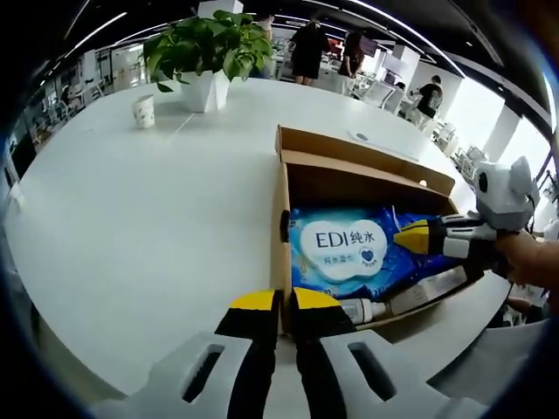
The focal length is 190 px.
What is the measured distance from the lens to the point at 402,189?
21.3cm

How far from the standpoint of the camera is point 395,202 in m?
0.227

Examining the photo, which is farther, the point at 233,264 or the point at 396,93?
the point at 396,93

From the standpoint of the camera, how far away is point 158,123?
0.378 metres

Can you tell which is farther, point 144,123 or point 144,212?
point 144,123

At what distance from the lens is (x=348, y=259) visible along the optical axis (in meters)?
0.189

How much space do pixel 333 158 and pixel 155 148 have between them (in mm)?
371

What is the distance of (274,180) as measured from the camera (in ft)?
0.979

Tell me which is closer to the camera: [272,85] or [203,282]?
[203,282]

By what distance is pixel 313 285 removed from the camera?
16.0 cm

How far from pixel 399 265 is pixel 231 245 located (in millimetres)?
205

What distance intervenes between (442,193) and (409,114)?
385.2cm

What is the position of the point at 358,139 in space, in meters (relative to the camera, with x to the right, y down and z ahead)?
(0.211, -0.197, 0.480)

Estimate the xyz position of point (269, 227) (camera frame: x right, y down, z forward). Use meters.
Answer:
(-0.021, 0.026, 0.240)

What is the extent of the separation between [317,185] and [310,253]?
0.075m

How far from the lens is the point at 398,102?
93.47 inches

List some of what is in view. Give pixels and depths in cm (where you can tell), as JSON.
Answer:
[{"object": "white table", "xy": [131, 218], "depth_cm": 20.0}, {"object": "slim clear bottle", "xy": [410, 297]}, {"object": "paper cup", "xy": [144, 109], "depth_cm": 31.4}, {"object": "open cardboard shoe box", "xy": [367, 184], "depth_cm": 20.5}, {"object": "potted plant", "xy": [210, 53]}]

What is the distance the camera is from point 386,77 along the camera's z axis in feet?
8.646
